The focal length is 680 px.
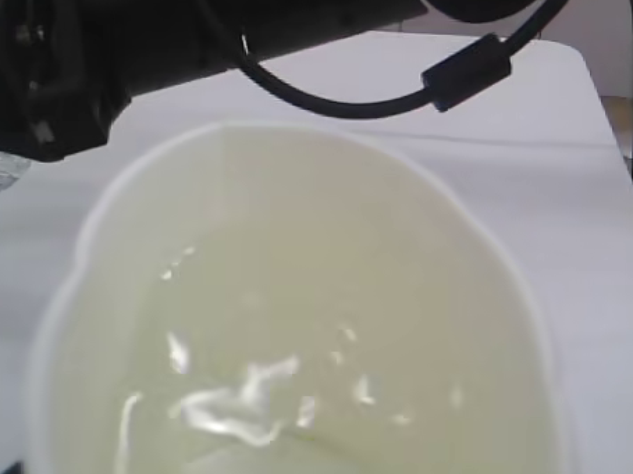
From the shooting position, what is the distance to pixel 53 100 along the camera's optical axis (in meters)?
0.214

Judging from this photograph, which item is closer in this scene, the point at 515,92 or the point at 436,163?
the point at 436,163

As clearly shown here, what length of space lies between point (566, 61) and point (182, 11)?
0.379 meters

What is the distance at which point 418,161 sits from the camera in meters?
0.396

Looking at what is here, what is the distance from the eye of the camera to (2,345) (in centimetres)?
26.6

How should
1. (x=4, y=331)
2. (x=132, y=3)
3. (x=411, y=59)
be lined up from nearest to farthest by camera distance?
(x=132, y=3)
(x=4, y=331)
(x=411, y=59)

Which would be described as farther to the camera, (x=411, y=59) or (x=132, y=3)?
(x=411, y=59)

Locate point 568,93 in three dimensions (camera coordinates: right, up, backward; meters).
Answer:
(0.169, 0.097, -0.478)

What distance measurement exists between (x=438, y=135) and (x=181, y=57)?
22.5 cm

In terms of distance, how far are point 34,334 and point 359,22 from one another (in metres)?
0.175

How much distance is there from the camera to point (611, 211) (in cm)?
36.1

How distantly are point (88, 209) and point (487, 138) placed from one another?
0.779 ft

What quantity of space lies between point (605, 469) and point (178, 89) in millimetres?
351

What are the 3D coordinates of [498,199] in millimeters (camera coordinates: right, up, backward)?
(95, 20, -367)

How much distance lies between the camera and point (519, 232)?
1.124 feet

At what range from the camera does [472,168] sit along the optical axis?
39.3 cm

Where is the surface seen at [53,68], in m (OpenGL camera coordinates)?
(-0.084, 0.054, -0.216)

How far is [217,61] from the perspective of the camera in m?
0.237

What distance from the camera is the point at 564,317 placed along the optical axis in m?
0.294

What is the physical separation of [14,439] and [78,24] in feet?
0.465

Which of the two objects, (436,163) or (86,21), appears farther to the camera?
(436,163)

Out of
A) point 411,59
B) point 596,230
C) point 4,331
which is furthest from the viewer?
point 411,59

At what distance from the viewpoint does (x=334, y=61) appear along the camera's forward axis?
20.25 inches
